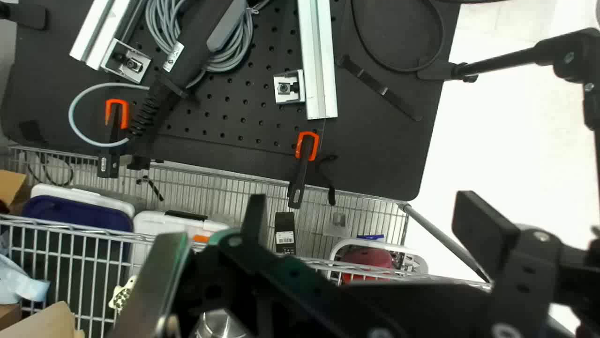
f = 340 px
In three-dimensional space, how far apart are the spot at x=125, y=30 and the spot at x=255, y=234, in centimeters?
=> 47.0
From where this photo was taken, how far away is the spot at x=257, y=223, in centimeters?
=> 12.4
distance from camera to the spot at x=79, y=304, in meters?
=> 0.567
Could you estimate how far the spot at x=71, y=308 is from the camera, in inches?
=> 22.8
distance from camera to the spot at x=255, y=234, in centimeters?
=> 11.7
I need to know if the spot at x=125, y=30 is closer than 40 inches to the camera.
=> Yes.
